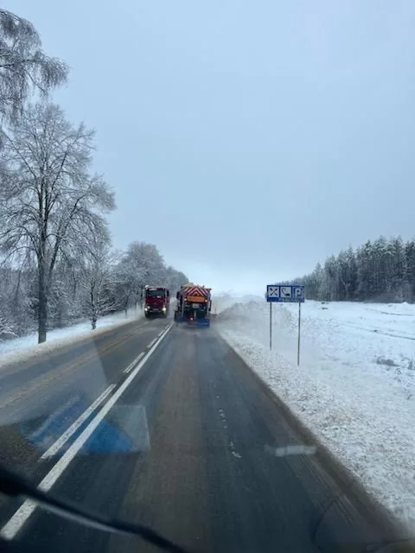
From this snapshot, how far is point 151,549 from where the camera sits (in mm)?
3238

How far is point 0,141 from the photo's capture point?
10016 mm

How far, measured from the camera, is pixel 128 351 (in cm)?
1642

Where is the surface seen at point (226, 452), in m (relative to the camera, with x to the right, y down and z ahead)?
(0.23, 2.22, 5.53)

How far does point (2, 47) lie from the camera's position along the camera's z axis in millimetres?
9375

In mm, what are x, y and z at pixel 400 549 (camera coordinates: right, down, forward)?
(1504, 2130, 3404)

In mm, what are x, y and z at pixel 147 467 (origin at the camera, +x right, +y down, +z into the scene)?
(-678, 2153, 4938)

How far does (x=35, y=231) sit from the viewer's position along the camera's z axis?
19.9 meters

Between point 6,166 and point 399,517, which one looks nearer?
point 399,517

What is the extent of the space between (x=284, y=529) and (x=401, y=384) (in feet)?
30.8

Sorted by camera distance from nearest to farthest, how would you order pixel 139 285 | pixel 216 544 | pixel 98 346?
1. pixel 216 544
2. pixel 98 346
3. pixel 139 285

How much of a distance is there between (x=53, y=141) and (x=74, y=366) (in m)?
12.1

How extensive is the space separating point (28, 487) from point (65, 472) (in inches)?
35.8

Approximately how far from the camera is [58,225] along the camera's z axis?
20422mm

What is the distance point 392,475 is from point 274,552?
7.02ft

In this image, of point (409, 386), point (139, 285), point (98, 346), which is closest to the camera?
point (409, 386)

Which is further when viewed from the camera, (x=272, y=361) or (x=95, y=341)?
(x=95, y=341)

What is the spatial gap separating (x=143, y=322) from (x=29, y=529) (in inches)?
1336

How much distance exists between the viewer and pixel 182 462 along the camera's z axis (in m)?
5.13

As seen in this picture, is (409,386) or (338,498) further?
(409,386)

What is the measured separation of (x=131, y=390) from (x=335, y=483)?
210 inches

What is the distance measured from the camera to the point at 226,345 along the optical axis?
769 inches

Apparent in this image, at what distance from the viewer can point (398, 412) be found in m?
8.39
